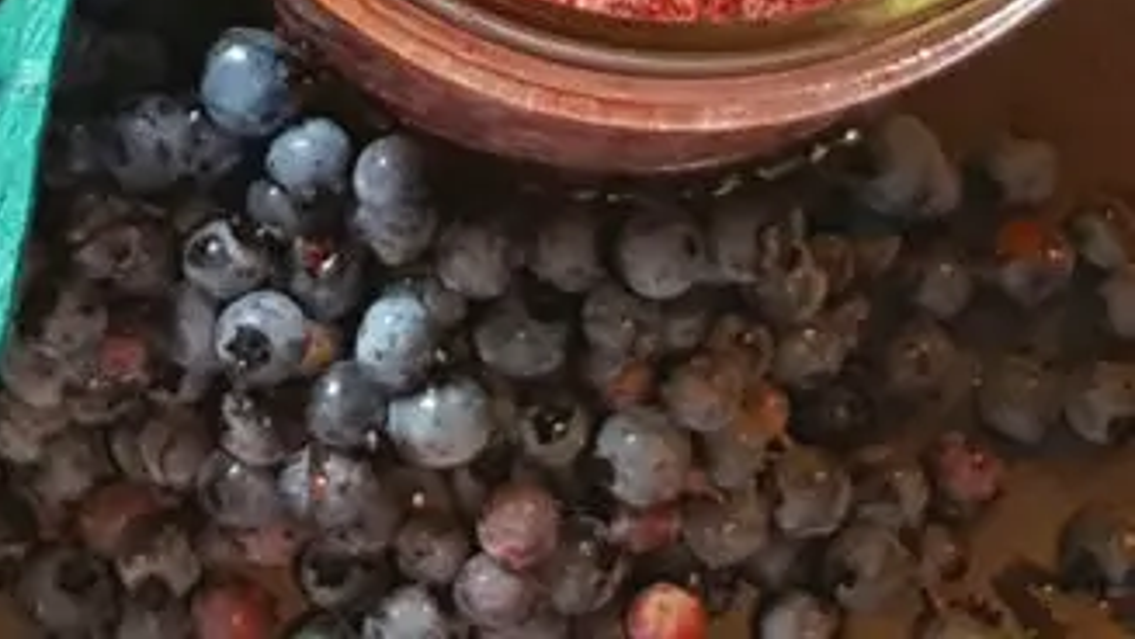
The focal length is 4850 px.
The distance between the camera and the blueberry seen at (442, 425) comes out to 50.6 cm.
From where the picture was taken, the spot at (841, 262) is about 52.2 cm away.
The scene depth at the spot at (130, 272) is 51.2 cm.
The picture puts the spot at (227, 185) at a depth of 51.7 cm.
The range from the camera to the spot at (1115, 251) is 53.1 cm.
